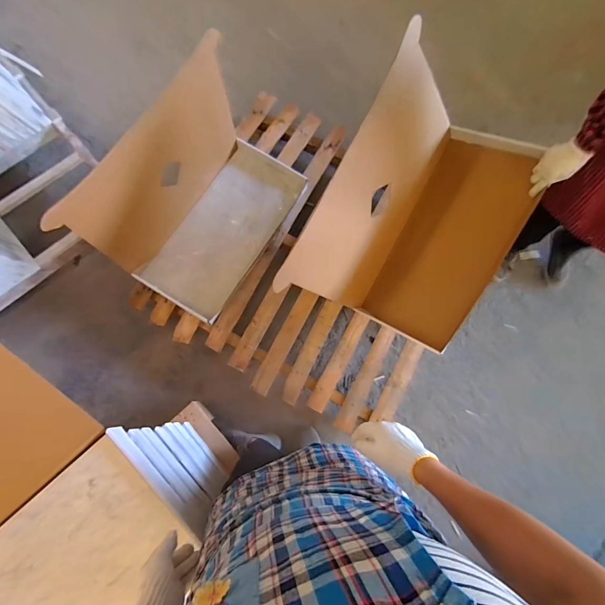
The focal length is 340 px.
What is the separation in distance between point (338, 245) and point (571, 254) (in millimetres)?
1077

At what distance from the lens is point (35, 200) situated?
1304 millimetres

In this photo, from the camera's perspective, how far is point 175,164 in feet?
3.608

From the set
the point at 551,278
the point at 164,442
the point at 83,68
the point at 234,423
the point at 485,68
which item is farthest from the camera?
the point at 83,68

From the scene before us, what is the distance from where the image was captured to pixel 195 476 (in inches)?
32.91

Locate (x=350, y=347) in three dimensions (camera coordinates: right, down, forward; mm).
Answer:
(168, 159, 1193)

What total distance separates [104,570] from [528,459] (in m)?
1.346

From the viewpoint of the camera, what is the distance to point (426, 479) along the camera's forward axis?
449 mm

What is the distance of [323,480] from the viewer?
0.517 m

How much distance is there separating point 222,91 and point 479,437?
1.463 meters

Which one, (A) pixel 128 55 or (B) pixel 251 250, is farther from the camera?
(A) pixel 128 55

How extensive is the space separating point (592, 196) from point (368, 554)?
1267 millimetres

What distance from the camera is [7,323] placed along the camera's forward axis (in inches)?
47.07

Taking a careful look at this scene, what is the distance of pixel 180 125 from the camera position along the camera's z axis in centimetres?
103.3

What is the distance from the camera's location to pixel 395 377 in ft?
3.802

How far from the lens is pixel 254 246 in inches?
48.96

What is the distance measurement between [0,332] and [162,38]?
1823 mm

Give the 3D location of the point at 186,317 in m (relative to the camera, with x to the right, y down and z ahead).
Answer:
(-0.400, 0.054, 1.174)

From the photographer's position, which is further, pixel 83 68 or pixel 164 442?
pixel 83 68

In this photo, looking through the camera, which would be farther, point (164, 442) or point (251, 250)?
point (251, 250)

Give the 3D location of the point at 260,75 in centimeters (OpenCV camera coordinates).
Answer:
(-22.0, -118.6, 188.5)

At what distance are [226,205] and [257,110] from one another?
0.439 m

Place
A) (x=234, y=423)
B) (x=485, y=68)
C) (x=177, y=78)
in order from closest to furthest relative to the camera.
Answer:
(x=177, y=78) < (x=234, y=423) < (x=485, y=68)
